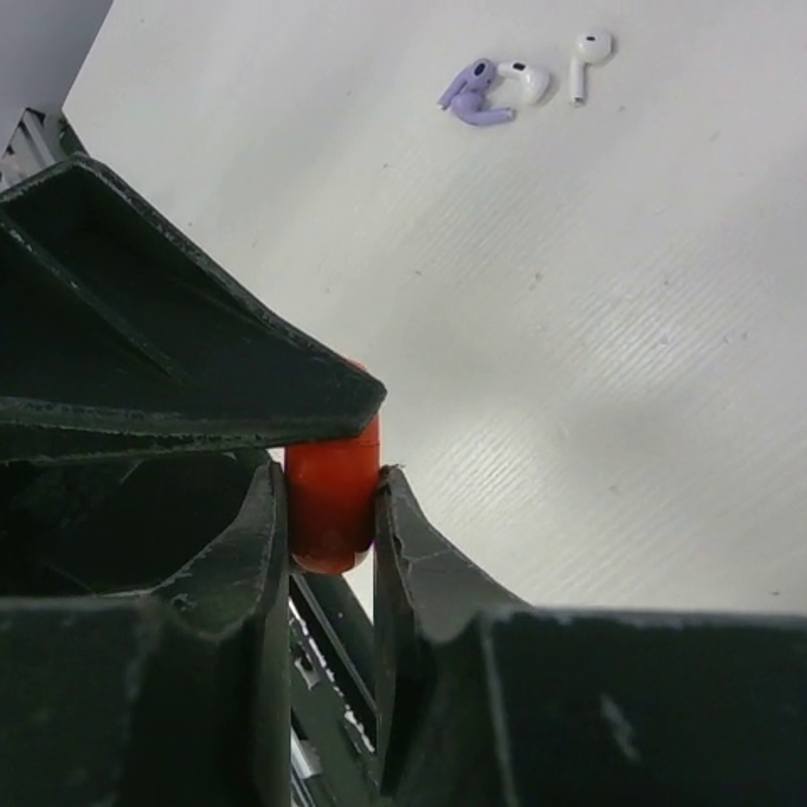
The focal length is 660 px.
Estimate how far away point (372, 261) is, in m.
0.375
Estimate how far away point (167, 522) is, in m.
0.168
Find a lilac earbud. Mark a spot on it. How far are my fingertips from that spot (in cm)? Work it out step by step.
Where the fingertips would meet: pixel (338, 480), depth: about 14.9 cm
Lilac earbud: pixel (464, 96), depth: about 33.0 cm
Ahead = object depth - fingertip depth = 33.0 - 14.9 = 18.1 cm
Right of the fingertips: about 6.2 cm
Down from the fingertips: about -17.3 cm
Straight-line distance = sqrt(ahead^2 + right^2 + down^2) = sqrt(18.1^2 + 6.2^2 + (-17.3)^2) = 25.8 cm
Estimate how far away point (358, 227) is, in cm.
38.2
